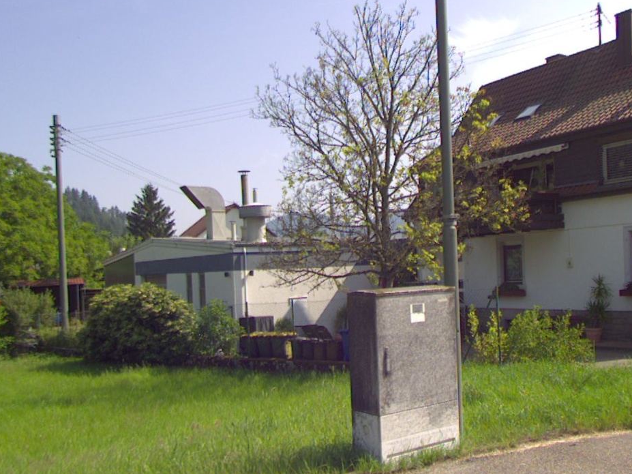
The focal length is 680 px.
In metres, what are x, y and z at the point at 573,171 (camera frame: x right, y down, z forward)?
(8.31, -2.03, 22.07)

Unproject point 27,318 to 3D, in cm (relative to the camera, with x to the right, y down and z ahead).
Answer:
(-1454, 396, 3395)

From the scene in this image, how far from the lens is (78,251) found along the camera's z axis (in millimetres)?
47956

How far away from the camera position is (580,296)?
21.9 m

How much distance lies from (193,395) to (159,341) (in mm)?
7612

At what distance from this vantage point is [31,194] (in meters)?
48.7

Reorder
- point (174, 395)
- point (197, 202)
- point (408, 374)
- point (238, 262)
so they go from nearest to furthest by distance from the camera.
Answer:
point (408, 374), point (174, 395), point (238, 262), point (197, 202)

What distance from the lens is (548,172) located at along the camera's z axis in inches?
967

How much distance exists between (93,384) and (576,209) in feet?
51.5

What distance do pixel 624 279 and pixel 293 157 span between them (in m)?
10.7

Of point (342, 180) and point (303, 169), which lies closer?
point (342, 180)

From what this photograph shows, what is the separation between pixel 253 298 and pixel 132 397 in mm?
13351

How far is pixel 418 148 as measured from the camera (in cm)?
1966

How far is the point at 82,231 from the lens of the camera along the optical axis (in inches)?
2059

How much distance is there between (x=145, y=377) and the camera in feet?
63.2

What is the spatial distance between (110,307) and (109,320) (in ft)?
2.31

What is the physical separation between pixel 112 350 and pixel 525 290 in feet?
47.6

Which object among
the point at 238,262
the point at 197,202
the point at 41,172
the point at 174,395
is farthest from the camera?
the point at 41,172

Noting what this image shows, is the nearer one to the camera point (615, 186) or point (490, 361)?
point (490, 361)

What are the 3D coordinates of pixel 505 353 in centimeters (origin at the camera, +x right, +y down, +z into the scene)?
(382, 227, 1355)

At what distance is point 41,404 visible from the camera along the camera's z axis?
14249mm

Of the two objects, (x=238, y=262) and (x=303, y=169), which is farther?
(x=238, y=262)

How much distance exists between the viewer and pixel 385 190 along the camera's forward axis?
17.2 metres
